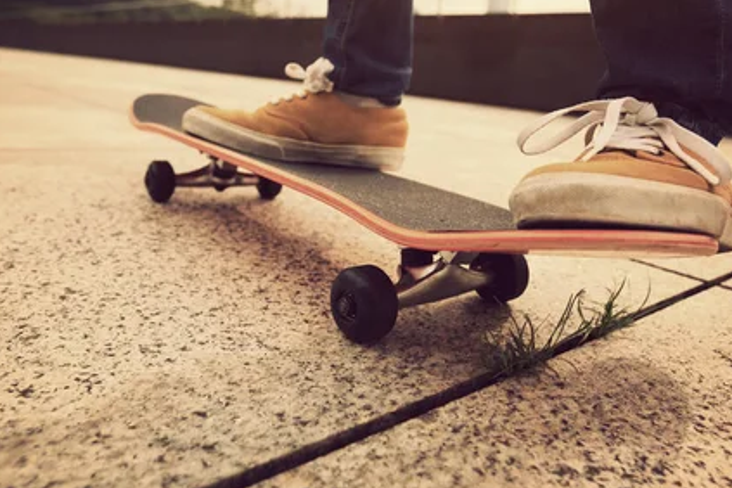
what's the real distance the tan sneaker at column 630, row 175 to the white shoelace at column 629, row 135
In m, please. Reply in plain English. The real-world distance between the tan sneaker at column 630, row 175 and the white shoelace at column 629, row 135 is approximately 0.071 m.
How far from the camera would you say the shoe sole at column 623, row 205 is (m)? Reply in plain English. The shoe sole at column 623, row 205 has a depth from the camera of 0.568 m.
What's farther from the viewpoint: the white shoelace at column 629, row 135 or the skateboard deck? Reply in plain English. Of the white shoelace at column 629, row 135 and the skateboard deck, the one with the larger depth is the skateboard deck.
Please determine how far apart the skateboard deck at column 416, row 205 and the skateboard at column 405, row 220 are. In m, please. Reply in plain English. distance from the skateboard deck at column 416, row 205 to the skateboard at column 405, row 220 is roughly 0.091 m
